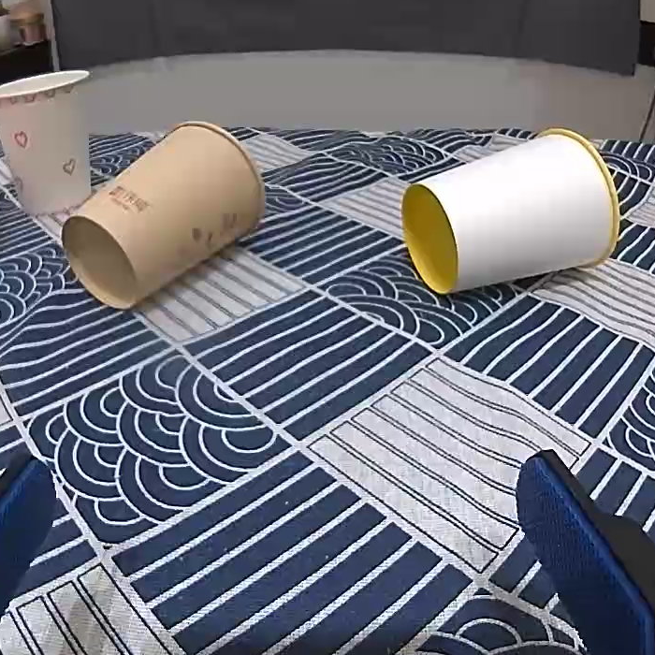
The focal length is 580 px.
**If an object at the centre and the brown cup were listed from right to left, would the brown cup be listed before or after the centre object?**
after

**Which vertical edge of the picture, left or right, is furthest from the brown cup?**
right

